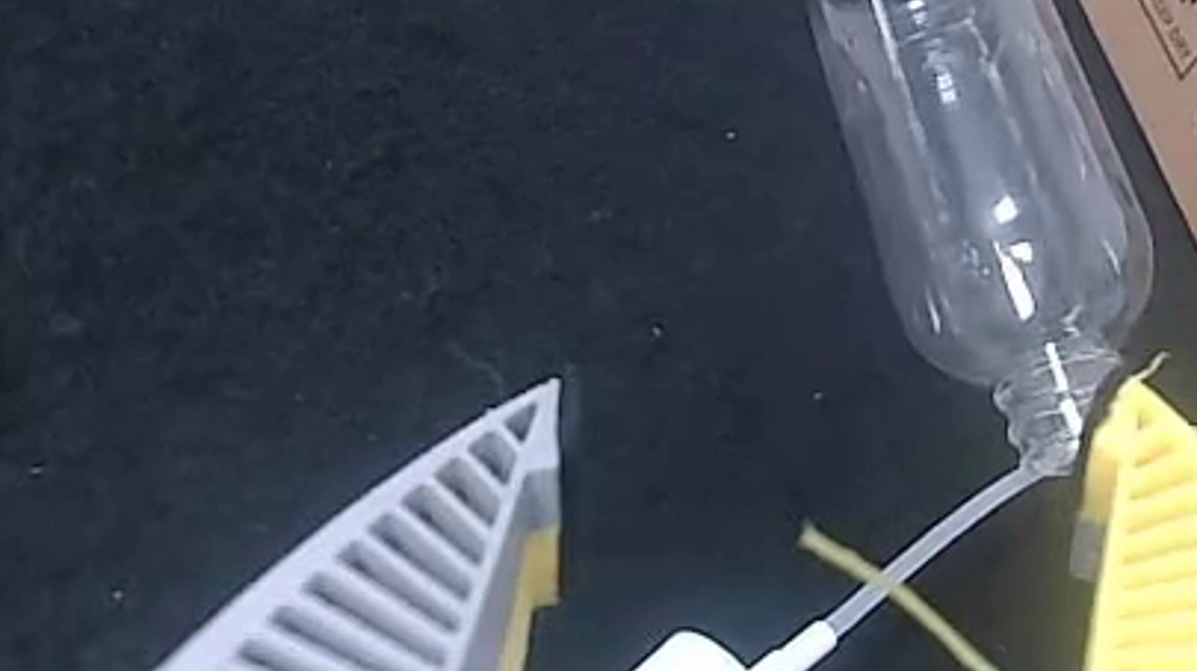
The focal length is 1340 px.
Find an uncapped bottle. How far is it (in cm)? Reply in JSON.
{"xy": [970, 167], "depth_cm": 21.6}
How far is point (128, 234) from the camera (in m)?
0.195
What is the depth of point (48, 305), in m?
0.186
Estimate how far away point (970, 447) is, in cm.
21.2
